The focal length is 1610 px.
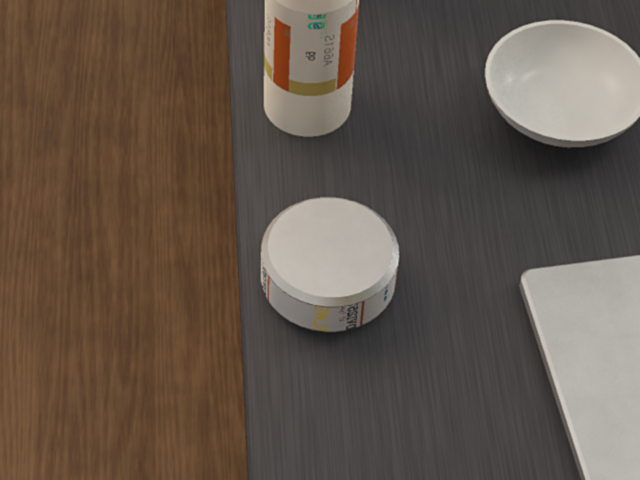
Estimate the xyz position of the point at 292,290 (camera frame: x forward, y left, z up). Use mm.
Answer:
(973, 17, -30)

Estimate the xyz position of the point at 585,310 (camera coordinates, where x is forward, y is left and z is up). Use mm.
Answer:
(999, -164, -44)

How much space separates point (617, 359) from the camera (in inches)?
38.46

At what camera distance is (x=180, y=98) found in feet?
7.114

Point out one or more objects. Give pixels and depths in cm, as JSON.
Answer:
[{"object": "bowl", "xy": [565, 83], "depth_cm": 112.8}]

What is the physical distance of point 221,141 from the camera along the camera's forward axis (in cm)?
212.4

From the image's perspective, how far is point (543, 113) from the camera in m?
1.110

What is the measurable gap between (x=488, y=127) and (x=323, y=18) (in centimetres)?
16.2

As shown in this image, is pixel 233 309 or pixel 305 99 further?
pixel 233 309

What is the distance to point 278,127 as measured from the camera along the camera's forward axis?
109.8cm

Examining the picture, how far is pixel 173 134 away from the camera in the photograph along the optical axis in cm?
212.8

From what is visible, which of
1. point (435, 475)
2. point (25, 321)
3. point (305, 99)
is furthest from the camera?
point (25, 321)

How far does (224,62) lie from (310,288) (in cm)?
127.6

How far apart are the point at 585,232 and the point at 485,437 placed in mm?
173

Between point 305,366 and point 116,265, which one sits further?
point 116,265

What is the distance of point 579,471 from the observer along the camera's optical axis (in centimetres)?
93.8

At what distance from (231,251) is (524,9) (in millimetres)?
893

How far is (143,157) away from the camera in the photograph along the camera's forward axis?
2102 millimetres
